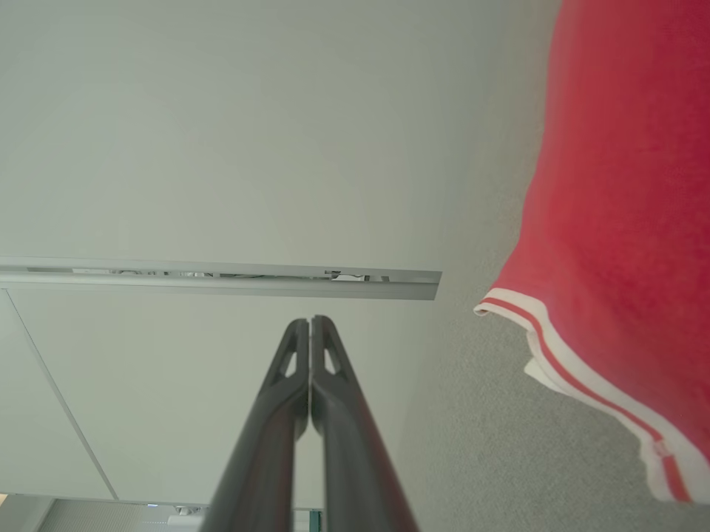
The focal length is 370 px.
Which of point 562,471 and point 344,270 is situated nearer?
point 562,471

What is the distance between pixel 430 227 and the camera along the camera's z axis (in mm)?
748

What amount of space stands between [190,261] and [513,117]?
0.652 metres

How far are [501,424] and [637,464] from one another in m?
0.112

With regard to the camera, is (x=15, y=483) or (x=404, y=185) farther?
(x=15, y=483)

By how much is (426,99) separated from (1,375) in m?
1.275

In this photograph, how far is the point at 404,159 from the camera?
26.70 inches

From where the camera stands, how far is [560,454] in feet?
0.700

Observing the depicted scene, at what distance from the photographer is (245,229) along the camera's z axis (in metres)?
0.720

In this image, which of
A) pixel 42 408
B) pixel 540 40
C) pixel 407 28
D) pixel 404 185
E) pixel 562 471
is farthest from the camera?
pixel 42 408

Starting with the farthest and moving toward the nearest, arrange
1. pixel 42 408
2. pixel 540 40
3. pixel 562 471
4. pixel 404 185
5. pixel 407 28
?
pixel 42 408 → pixel 404 185 → pixel 407 28 → pixel 540 40 → pixel 562 471

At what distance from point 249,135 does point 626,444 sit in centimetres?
63.6

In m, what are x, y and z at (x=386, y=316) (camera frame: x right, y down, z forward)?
(0.068, 0.116, 0.839)

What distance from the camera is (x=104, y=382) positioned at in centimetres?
89.6

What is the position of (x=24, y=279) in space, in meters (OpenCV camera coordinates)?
(-0.753, 0.027, 0.730)

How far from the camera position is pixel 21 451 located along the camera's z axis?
1.011 metres

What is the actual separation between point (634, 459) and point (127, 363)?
101.9cm

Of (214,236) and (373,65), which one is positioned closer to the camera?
(373,65)

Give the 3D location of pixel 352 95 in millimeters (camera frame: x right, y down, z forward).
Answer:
(-8, -277, 620)

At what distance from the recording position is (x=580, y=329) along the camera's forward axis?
0.124 m

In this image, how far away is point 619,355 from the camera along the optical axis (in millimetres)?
112

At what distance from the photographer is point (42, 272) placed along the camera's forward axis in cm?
73.4

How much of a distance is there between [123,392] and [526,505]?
103.5 centimetres
